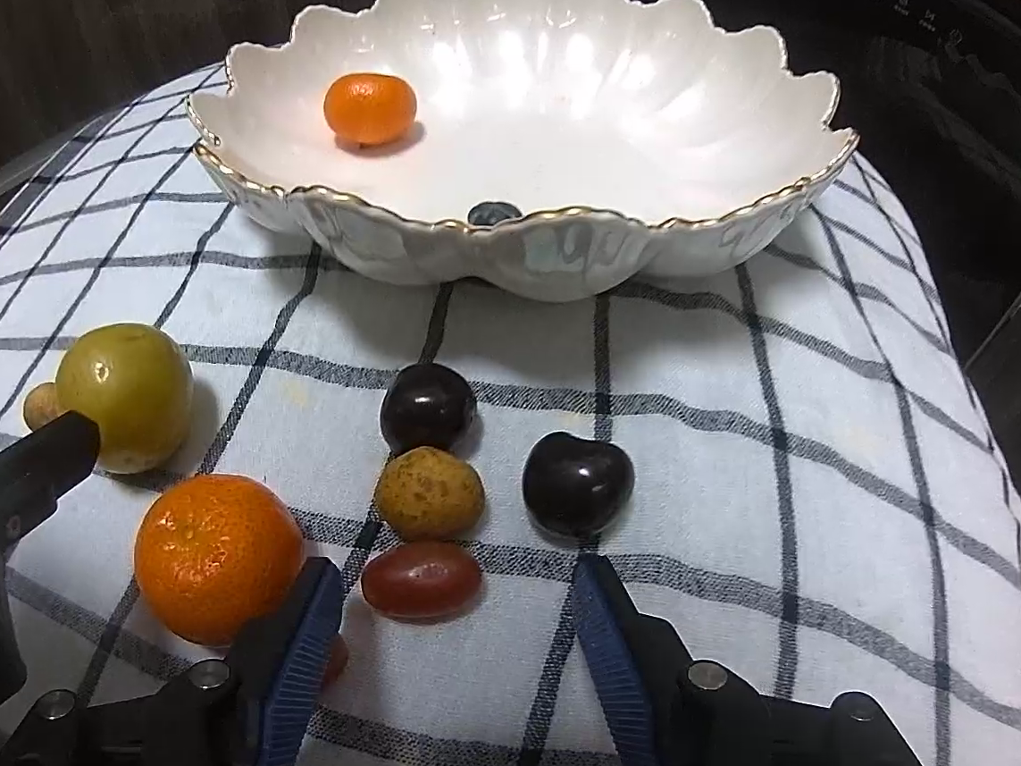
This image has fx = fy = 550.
Question: Estimate the distance between the camera and the red grape tomato. [cm]
Answer: About 12.9 centimeters

Question: Which one is less deep in the scene, the larger mandarin at pixel (219,559) or the green citrus?
Answer: The larger mandarin

Question: Along whichever side is longest, how long is the red grape tomato in cm?
Answer: About 3.0 centimeters

Question: Compare the depth of the small mandarin at pixel (371,110) and the white scalloped bowl; which is closer to the camera?
Answer: The white scalloped bowl

